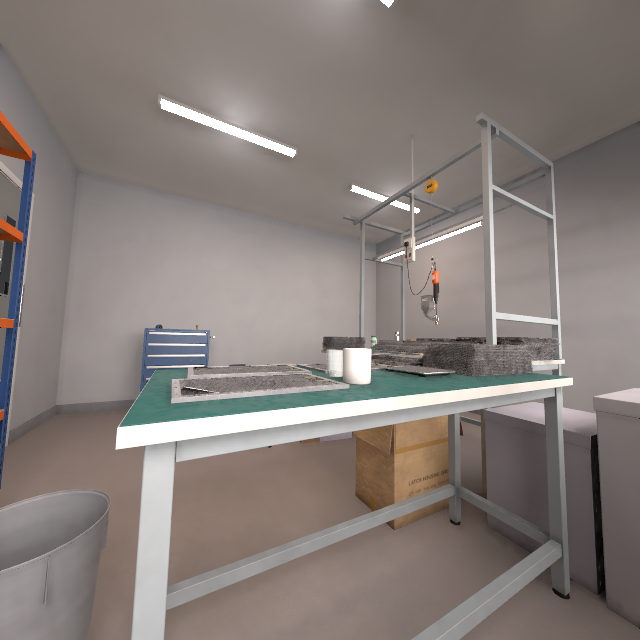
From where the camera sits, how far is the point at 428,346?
1.122 metres

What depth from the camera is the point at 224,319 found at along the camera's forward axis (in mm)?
3795

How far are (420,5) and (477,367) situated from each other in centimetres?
204.5

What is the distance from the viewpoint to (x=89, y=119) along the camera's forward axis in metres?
2.360

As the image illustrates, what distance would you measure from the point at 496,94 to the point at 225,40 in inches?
78.79

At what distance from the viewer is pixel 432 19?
5.159 ft

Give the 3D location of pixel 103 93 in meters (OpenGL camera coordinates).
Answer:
(-1.724, 1.804, -2.103)

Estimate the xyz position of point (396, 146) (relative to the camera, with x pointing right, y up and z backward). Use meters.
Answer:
(0.754, 1.711, -2.604)

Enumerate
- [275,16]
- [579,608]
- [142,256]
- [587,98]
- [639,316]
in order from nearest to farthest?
[579,608], [275,16], [587,98], [639,316], [142,256]

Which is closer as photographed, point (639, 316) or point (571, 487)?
point (571, 487)

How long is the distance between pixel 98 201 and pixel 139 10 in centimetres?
231.8

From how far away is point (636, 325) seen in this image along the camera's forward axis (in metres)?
2.198

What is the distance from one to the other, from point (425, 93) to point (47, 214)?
349.1 cm

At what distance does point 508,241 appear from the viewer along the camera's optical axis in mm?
3099

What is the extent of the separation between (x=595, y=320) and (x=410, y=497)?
2.514 meters

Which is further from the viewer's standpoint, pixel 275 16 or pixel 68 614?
pixel 275 16

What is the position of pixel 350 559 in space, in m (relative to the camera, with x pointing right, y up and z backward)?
(0.123, -0.969, -1.068)

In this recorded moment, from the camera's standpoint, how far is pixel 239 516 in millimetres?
1310

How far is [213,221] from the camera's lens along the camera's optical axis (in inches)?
149.52

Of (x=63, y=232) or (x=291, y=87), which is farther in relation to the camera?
(x=63, y=232)

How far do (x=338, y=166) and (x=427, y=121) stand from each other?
0.961 m

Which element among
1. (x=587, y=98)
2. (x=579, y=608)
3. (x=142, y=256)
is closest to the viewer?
(x=579, y=608)

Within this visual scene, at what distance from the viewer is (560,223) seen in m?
2.680
